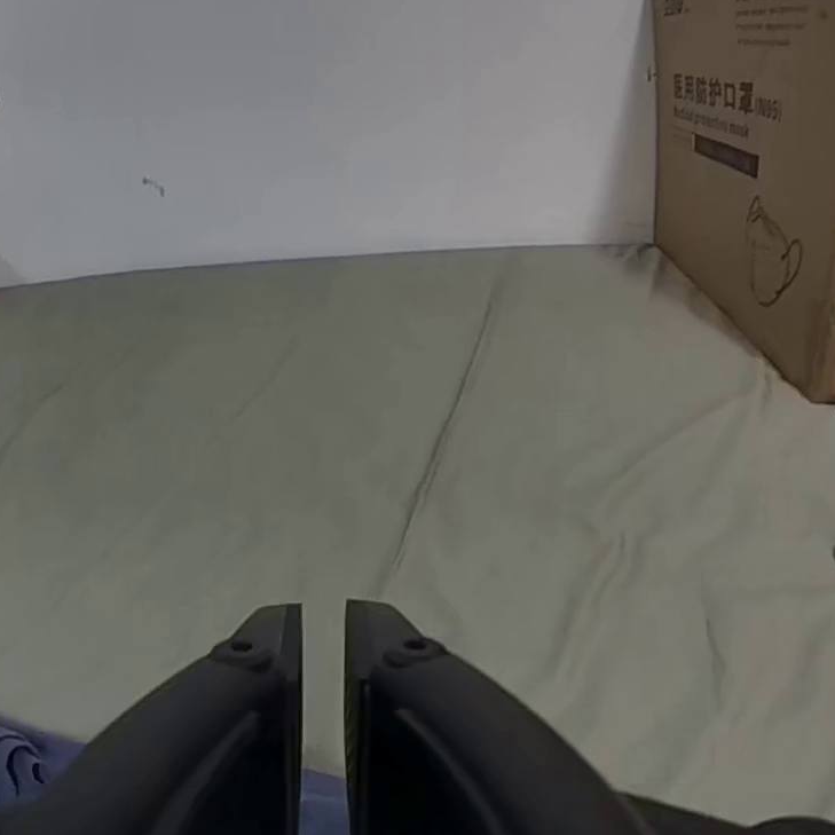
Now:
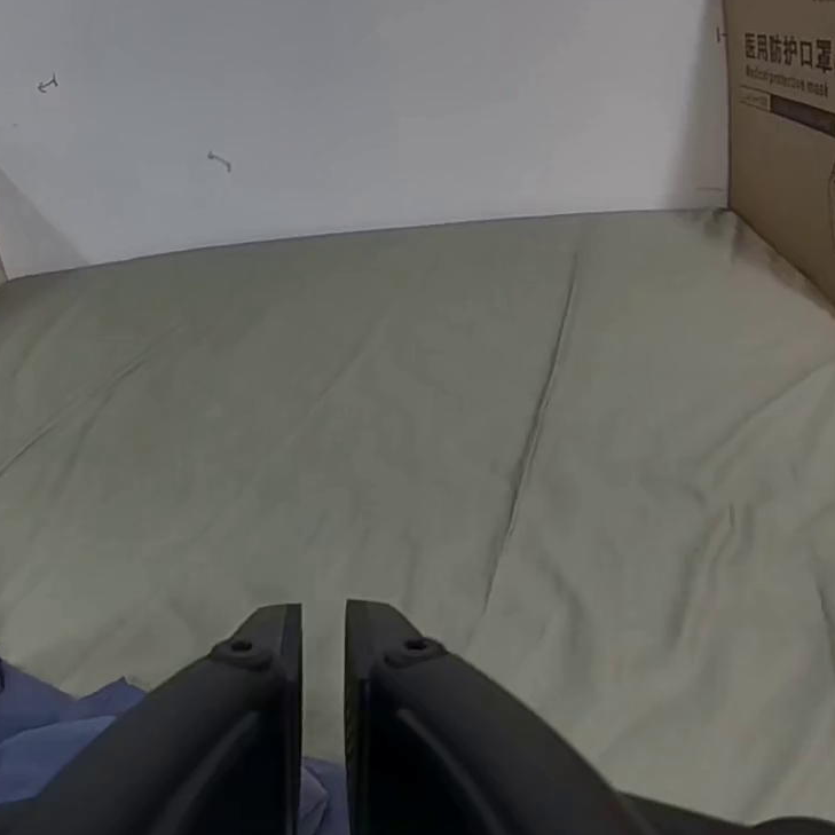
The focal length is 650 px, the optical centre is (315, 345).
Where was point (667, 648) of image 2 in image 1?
[545, 675]
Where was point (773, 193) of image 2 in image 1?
[695, 230]
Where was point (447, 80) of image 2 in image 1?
[378, 113]
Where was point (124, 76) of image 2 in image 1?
[64, 98]
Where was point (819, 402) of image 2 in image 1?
[722, 436]
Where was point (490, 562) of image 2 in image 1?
[378, 587]
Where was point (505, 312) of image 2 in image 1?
[419, 343]
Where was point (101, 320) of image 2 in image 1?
[29, 339]
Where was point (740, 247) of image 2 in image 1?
[660, 283]
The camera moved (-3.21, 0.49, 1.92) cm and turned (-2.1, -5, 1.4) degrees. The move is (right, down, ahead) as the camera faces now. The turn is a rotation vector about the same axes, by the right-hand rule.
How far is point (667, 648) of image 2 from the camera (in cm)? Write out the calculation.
Same point in image 1: (545, 675)
Lens distortion: too large to triangulate
Estimated depth ≈ 31.2 cm
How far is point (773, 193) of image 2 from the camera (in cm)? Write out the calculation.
Same point in image 1: (695, 230)
Lens distortion: too large to triangulate
Estimated depth ≈ 79.9 cm
